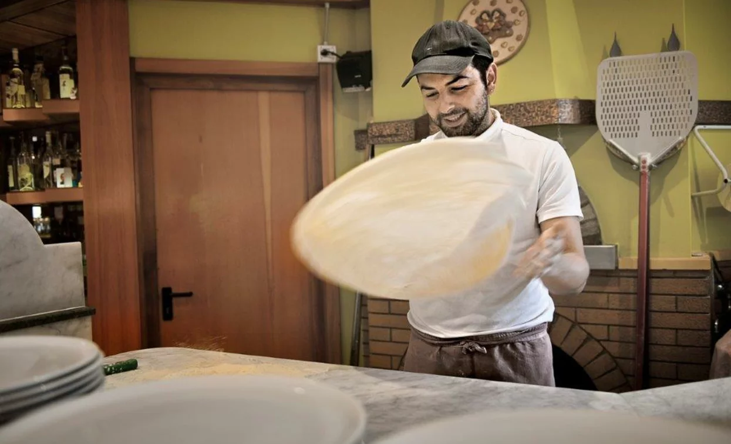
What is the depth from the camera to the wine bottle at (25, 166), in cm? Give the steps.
Opposite edges: (23, 134), (26, 191)
True size across the line of sight ≈ 33.3 cm
Size in the image = √((26 - 23)² + (191 - 134)²) = 57 px
Focal length ≈ 560 px
Distance from the camera = focal length · true size / size in the image = 560 · 33.3 / 57 = 327.2 cm
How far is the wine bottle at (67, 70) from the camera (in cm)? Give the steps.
Opposite edges: (65, 47), (68, 99)
True size across the line of sight ≈ 28.4 cm
Size in the image = √((68 - 65)² + (99 - 47)²) = 52 px
Distance from the camera = focal length · true size / size in the image = 560 · 28.4 / 52 = 305.8 cm
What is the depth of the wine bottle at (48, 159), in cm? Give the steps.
Opposite edges: (47, 131), (47, 188)
True size across the line of sight ≈ 33.5 cm
Size in the image = 188 - 131 = 57 px
Distance from the camera = focal length · true size / size in the image = 560 · 33.5 / 57 = 329.1 cm
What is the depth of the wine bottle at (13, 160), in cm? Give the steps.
Opposite edges: (11, 136), (12, 190)
True size across the line of sight ≈ 33.3 cm
Size in the image = √((12 - 11)² + (190 - 136)²) = 54 px
Distance from the camera = focal length · true size / size in the image = 560 · 33.3 / 54 = 345.3 cm
